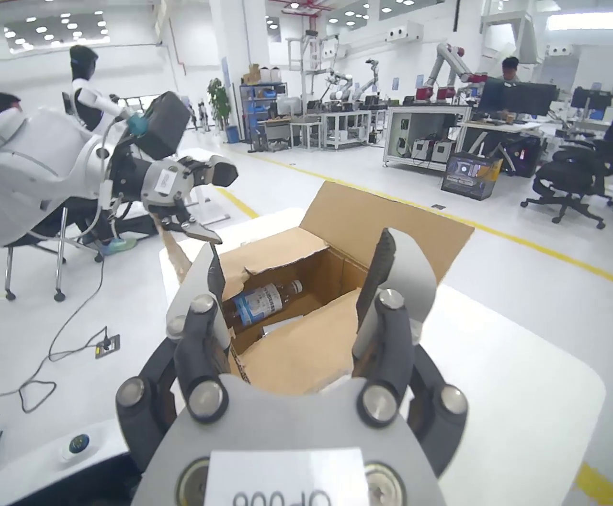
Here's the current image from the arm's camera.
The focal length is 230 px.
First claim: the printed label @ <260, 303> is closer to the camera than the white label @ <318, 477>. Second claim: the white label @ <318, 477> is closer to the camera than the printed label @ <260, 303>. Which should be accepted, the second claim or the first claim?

the second claim

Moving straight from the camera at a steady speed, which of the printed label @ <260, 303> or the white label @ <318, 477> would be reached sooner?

the white label

